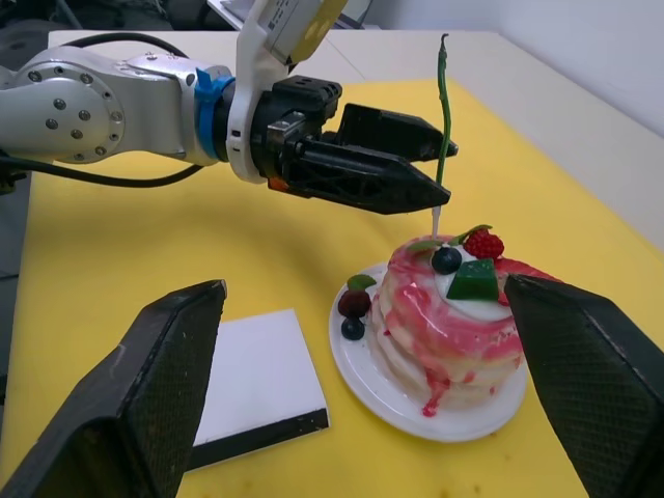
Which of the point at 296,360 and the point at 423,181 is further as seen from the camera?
the point at 296,360

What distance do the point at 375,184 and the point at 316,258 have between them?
0.371 feet

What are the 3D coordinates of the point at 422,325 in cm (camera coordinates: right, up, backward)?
(4.4, -3.7, -19.3)

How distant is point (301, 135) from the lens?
207 millimetres

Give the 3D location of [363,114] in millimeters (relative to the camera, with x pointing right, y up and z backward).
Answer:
(21, 82, -248)

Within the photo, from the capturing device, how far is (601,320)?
0.070 metres

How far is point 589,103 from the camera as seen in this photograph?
0.646 meters

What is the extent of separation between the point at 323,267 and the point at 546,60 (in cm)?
72.3

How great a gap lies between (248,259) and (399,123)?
0.138m

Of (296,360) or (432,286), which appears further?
(296,360)

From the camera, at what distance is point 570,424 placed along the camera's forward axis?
7.6 centimetres

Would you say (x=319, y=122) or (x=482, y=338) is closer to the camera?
(x=482, y=338)

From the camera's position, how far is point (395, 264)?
0.210 meters

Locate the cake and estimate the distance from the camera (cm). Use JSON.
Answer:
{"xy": [457, 332], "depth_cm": 18.5}

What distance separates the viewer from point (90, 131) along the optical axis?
0.223m

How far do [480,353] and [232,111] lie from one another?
0.170 metres

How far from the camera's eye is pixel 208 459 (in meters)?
0.195

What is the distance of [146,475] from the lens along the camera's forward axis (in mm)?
61
